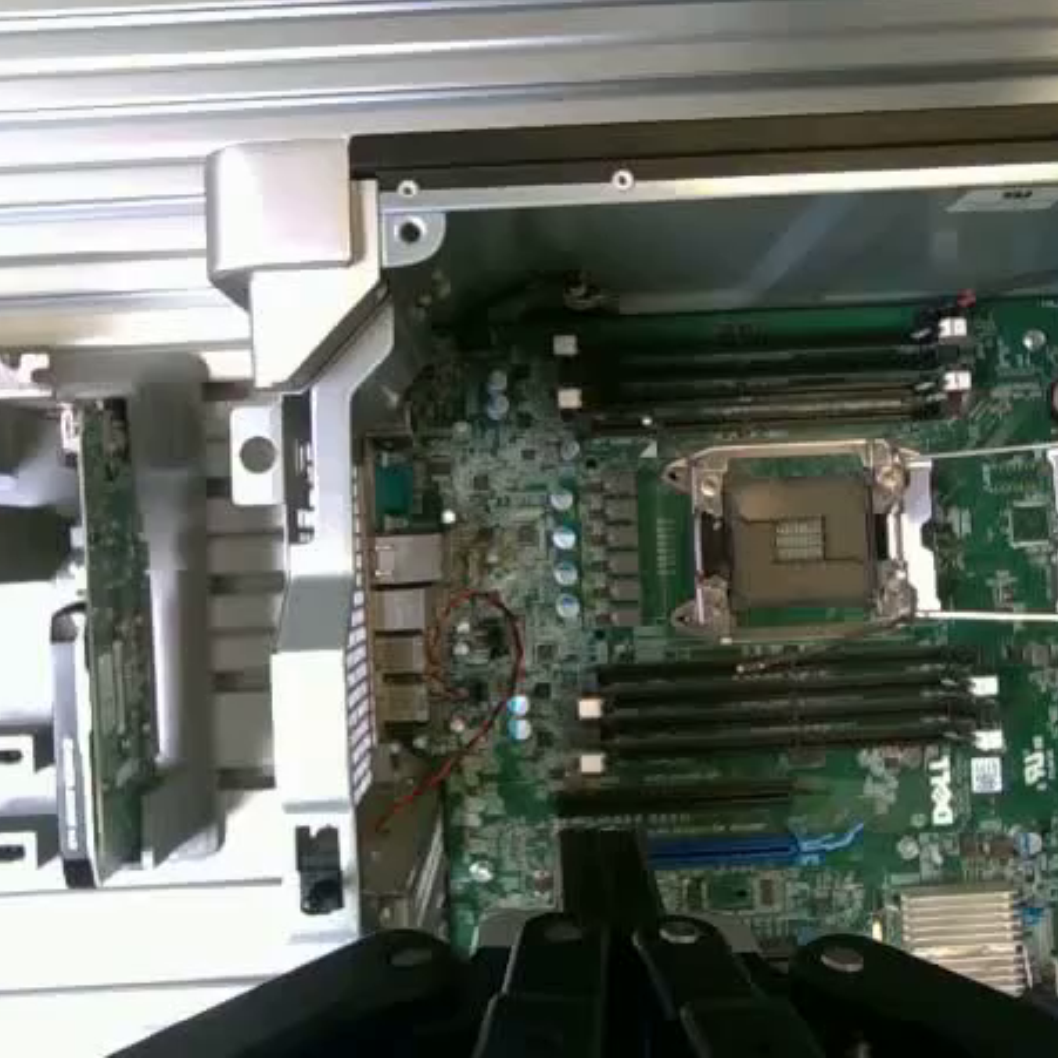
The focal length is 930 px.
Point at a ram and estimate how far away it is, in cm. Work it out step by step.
Pixel: (120, 615)
Edge pixels: (96, 405), (111, 873)
Apparent span = √((111 − 96)² + (873 − 405)²) = 468 px
Physical span ≈ 15.8 cm
Distance = focal length × physical span / apparent span = 930 × 15.8 / 468 = 31.4 cm
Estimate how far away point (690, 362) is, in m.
0.363
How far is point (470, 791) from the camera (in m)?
0.359
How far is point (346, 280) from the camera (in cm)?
21.7
